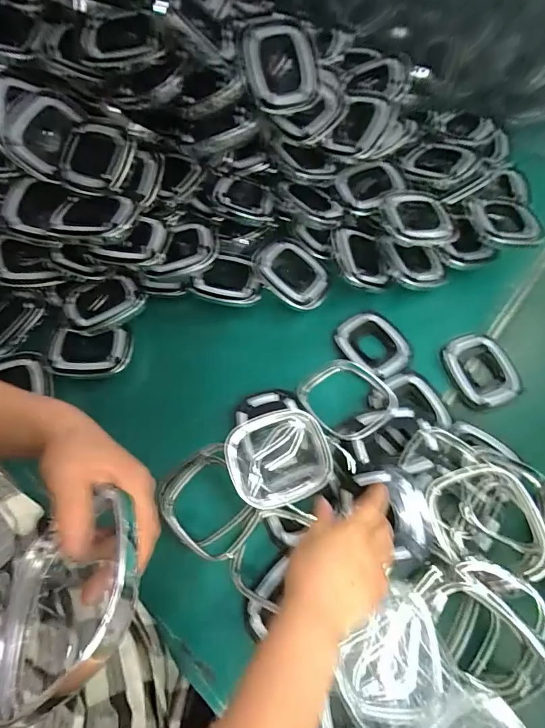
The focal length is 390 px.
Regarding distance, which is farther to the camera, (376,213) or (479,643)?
(376,213)

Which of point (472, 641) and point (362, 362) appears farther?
point (362, 362)

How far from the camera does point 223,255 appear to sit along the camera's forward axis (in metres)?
0.634

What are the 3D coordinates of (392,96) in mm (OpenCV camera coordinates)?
(184, -409, 603)

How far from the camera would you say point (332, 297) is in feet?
2.020

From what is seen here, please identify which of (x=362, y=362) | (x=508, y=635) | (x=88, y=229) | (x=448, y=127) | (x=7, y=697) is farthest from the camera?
(x=448, y=127)

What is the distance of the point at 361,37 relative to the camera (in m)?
0.797

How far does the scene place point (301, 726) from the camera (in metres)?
0.240

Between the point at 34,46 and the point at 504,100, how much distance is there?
0.815 metres

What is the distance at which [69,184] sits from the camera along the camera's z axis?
543 millimetres

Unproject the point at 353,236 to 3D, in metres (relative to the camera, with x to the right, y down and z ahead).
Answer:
(0.125, -0.198, 0.613)

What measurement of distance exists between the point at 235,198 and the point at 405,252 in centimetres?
27.6

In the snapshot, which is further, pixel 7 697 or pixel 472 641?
pixel 472 641

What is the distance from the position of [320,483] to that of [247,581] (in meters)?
0.140

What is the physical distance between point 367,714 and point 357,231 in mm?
603

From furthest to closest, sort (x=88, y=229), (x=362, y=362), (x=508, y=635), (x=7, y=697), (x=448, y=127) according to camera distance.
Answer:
(x=448, y=127) → (x=362, y=362) → (x=88, y=229) → (x=508, y=635) → (x=7, y=697)

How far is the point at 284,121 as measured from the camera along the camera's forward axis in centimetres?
56.5

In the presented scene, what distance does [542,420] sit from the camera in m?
0.901

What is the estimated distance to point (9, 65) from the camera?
22.40 inches

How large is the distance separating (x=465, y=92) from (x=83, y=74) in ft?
2.288

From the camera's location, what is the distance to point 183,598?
449mm

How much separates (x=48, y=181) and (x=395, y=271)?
52.0cm

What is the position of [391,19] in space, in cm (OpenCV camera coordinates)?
(24.1, -69.6, 80.0)
